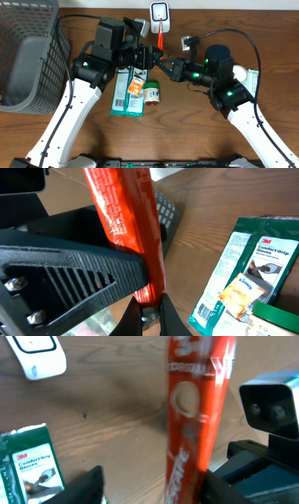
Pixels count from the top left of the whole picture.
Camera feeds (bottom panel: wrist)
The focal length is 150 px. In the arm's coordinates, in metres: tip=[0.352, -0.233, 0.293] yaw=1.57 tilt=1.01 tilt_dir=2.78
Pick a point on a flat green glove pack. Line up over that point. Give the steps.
Flat green glove pack: pixel (35, 462)
Spot straight below the gripper: (149, 473)
Error right in the image: about -0.094 m
Error up in the image: about 0.042 m
Image right, in the arm's axes = (cos(yaw), sin(yaw)) = (cos(1.57), sin(1.57)) = (0.001, 1.000)
Image up, in the arm's axes = (-sin(yaw), cos(yaw)) = (-1.000, 0.001)
Move = error right * image right + error up * image up = -0.094 * (0.001, 1.000) + 0.042 * (-1.000, 0.001) = (-0.042, -0.094) m
Goal = tip + move = (0.352, -0.233) + (-0.042, -0.094) = (0.310, -0.327) m
Length of the move = sqrt((-0.042)^2 + (-0.094)^2) = 0.103 m
Already lined up (within 0.02 m)? 0.103 >= 0.02, so no
